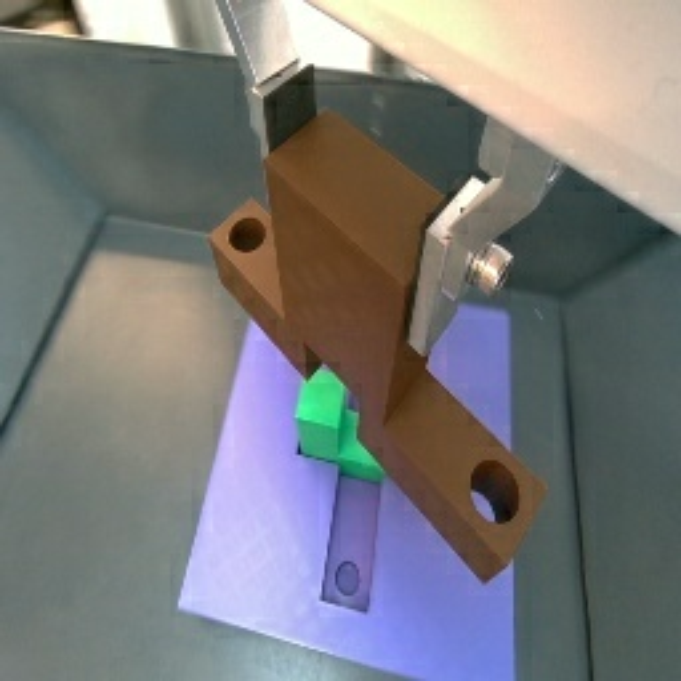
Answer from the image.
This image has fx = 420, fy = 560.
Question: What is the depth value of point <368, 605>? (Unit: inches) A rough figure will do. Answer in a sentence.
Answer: The estimated depth of point <368, 605> from the camera is 12 inches.

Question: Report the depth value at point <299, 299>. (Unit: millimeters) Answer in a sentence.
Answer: The camera is separated from point <299, 299> by 171 millimeters.

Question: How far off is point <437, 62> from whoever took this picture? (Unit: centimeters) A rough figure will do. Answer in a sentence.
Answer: The depth of point <437, 62> is 7 centimeters.

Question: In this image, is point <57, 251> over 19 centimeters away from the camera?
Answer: Yep

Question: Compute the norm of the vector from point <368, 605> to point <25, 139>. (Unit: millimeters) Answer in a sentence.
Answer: The distance from point <368, 605> to point <25, 139> is 492 millimeters.

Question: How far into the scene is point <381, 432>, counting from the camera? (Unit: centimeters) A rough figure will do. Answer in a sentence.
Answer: From the lens, point <381, 432> is about 18 centimeters away.

